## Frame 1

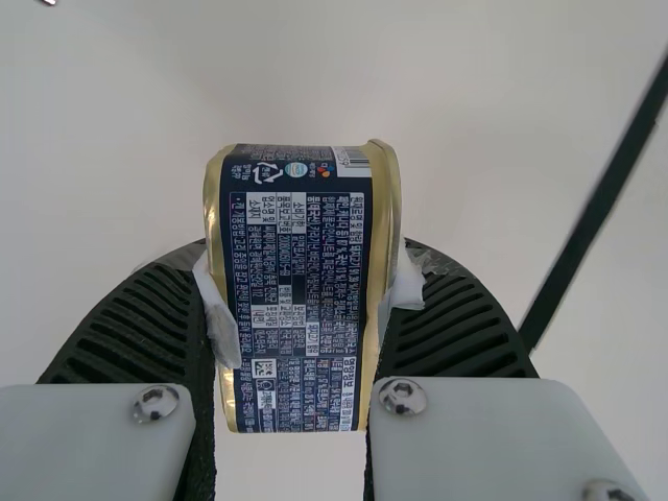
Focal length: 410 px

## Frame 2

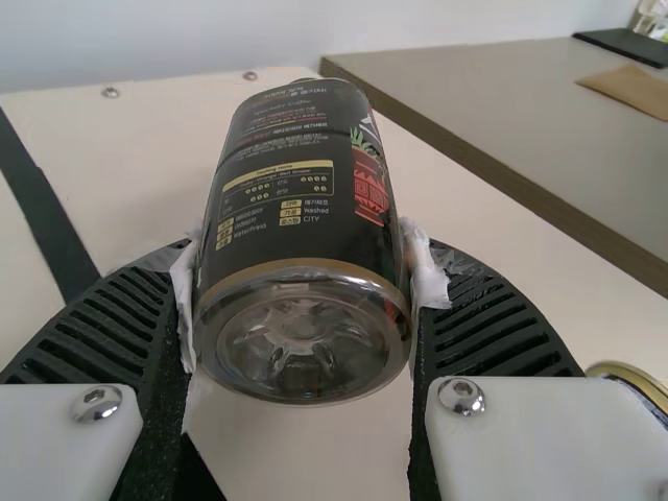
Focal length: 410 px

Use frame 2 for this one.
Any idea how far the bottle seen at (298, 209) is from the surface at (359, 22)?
Around 551 mm.
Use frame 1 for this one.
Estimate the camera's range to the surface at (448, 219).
Maybe 270 mm.
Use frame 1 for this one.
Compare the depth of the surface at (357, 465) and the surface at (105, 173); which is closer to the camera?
Going with the surface at (105, 173).
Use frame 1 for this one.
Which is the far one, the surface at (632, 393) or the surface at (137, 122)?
The surface at (632, 393) is deeper.
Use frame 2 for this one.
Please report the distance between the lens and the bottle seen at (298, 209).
Approximately 101 mm.
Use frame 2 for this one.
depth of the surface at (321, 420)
Close to 175 mm.
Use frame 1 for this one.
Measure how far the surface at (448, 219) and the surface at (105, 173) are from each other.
It comes to 215 mm.
